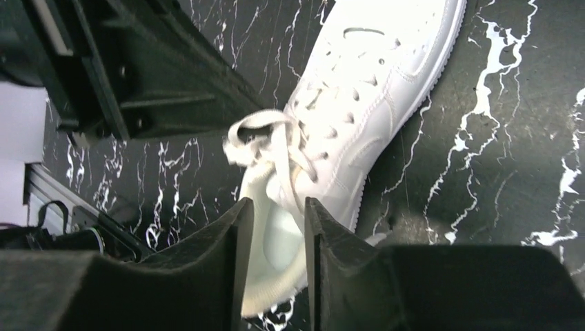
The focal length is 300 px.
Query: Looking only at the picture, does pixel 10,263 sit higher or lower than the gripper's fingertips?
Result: Lower.
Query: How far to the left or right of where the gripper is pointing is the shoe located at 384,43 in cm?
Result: Right 6cm.
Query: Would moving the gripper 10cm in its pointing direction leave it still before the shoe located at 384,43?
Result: No.
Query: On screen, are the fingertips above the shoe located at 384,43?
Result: No.
